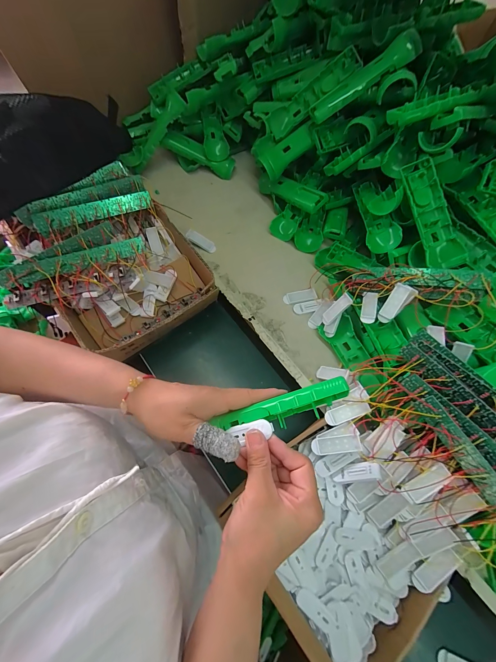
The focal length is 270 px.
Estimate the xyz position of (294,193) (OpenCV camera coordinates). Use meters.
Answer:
(0.083, -0.243, 0.475)

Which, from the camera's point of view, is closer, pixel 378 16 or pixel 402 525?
pixel 402 525

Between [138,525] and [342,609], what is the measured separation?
252mm

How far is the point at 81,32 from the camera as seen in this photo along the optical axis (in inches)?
22.21

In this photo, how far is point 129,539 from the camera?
20.6cm

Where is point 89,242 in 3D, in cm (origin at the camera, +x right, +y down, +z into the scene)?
(-22.4, -12.4, 38.0)

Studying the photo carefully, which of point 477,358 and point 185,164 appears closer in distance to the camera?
point 477,358

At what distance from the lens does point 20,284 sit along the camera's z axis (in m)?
0.35

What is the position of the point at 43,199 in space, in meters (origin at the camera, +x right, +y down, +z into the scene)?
(-0.278, -0.179, 0.366)

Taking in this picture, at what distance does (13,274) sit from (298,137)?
0.47 metres

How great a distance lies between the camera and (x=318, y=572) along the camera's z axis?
306 mm

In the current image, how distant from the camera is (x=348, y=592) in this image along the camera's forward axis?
0.994ft

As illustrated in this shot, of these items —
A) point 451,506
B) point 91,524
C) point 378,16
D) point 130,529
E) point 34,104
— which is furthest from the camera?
point 378,16

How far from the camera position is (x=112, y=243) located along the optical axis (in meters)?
0.39

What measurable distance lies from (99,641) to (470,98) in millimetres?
620

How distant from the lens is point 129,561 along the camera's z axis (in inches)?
7.65

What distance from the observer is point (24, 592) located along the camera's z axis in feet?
0.48

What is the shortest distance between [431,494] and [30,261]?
558 mm

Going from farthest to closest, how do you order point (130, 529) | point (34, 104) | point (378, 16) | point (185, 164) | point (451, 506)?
point (185, 164)
point (378, 16)
point (34, 104)
point (451, 506)
point (130, 529)

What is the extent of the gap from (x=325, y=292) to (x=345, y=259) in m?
0.07

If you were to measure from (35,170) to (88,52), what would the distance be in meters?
0.53

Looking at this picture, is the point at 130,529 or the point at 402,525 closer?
the point at 130,529

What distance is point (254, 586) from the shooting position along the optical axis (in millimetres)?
205
